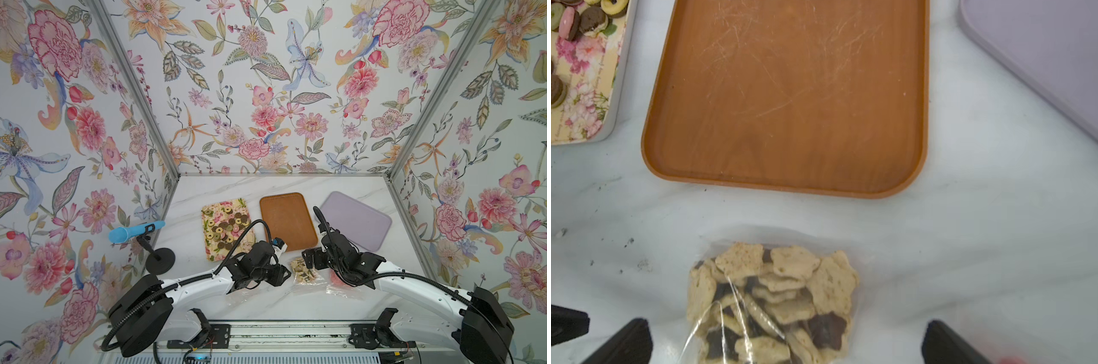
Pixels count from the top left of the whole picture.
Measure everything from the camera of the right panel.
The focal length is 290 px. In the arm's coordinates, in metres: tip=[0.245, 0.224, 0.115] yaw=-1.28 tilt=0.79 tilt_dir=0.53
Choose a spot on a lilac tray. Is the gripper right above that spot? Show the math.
Lilac tray: pixel (1097, 43)
Spot straight below the gripper: (818, 313)
Offset right in the picture ≈ 0.187 m
Offset up in the picture ≈ 0.157 m
Picture right, in the arm's axes = (cos(yaw), sin(yaw)) = (cos(-1.28), sin(-1.28)) = (0.287, -0.958)
Picture up, in the arm's axes = (-sin(yaw), cos(yaw)) = (0.958, 0.287)
Move = offset right · picture right + offset up · picture up = 0.187 · (0.287, -0.958) + 0.157 · (0.958, 0.287) = (0.204, -0.134) m
New position = tip + move = (0.245, 0.224) + (0.204, -0.134) = (0.449, 0.090) m
Distance to move = √(0.204² + (-0.134)²) = 0.244 m
Lined up (within 0.02 m)? 0.244 ≥ 0.02, so no
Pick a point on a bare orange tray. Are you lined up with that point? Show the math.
Bare orange tray: pixel (786, 66)
Spot straight below the gripper: (818, 313)
Offset right in the picture ≈ -0.025 m
Offset up in the picture ≈ 0.174 m
Picture right, in the arm's axes = (cos(yaw), sin(yaw)) = (cos(-1.28), sin(-1.28)) = (0.287, -0.958)
Picture up, in the arm's axes = (-sin(yaw), cos(yaw)) = (0.958, 0.287)
Move = offset right · picture right + offset up · picture up = -0.025 · (0.287, -0.958) + 0.174 · (0.958, 0.287) = (0.160, 0.074) m
New position = tip + move = (0.245, 0.224) + (0.160, 0.074) = (0.405, 0.298) m
Distance to move = √(0.160² + 0.074²) = 0.176 m
Lined up (within 0.02 m)? 0.176 ≥ 0.02, so no
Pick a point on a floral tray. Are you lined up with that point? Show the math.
Floral tray: pixel (590, 66)
Spot straight below the gripper: (818, 313)
Offset right in the picture ≈ -0.231 m
Offset up in the picture ≈ 0.208 m
Picture right, in the arm's axes = (cos(yaw), sin(yaw)) = (cos(-1.28), sin(-1.28)) = (0.287, -0.958)
Picture up, in the arm's axes = (-sin(yaw), cos(yaw)) = (0.958, 0.287)
Move = offset right · picture right + offset up · picture up = -0.231 · (0.287, -0.958) + 0.208 · (0.958, 0.287) = (0.133, 0.281) m
New position = tip + move = (0.245, 0.224) + (0.133, 0.281) = (0.378, 0.505) m
Distance to move = √(0.133² + 0.281²) = 0.311 m
Lined up (within 0.02 m)? 0.311 ≥ 0.02, so no
